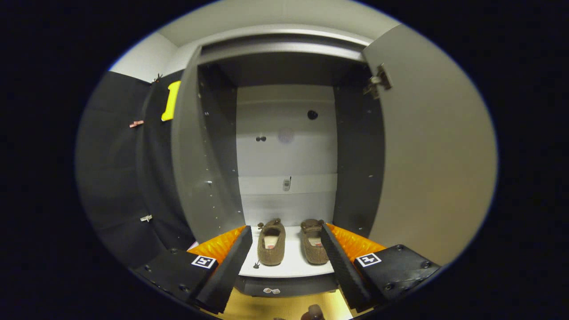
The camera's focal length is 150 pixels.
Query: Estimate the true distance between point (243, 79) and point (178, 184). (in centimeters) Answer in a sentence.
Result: A string stretched from point (243, 79) to point (178, 184) would measure 39.6 cm.
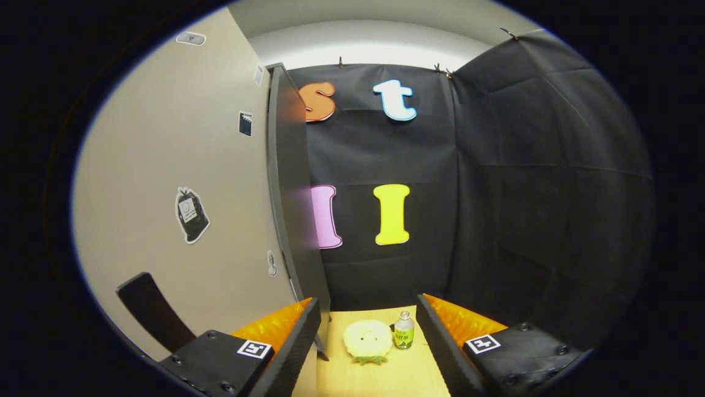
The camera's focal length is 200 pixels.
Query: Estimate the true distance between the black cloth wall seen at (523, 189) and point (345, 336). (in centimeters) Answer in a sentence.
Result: A string stretched from the black cloth wall seen at (523, 189) to point (345, 336) would measure 85.2 cm.
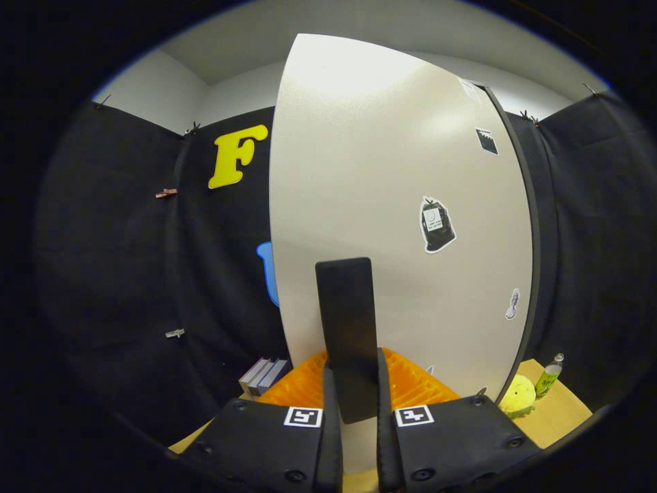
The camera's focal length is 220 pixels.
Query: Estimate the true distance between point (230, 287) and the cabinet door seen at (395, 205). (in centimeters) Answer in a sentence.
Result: A string stretched from point (230, 287) to the cabinet door seen at (395, 205) would measure 75.0 cm.
